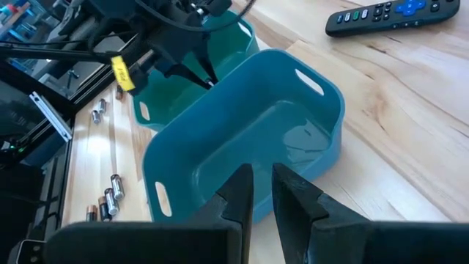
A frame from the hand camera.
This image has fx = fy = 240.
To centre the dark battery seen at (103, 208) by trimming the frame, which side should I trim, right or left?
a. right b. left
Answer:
a
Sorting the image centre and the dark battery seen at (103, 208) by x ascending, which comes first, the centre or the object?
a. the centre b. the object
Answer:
b
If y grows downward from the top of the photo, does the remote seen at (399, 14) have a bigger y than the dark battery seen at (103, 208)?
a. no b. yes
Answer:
a
